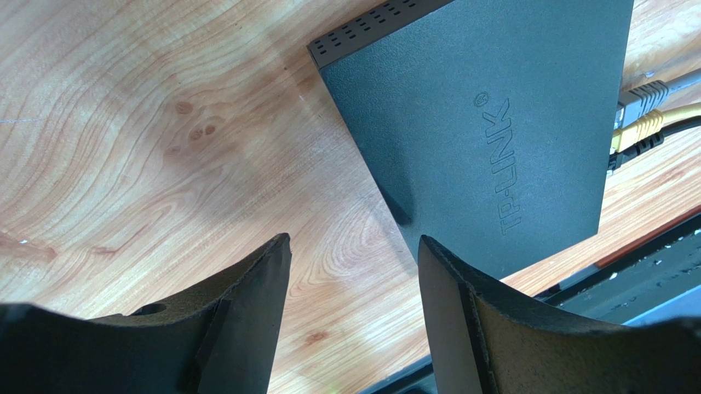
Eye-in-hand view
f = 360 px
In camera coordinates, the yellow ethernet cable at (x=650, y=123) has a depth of 16.2 centimeters.
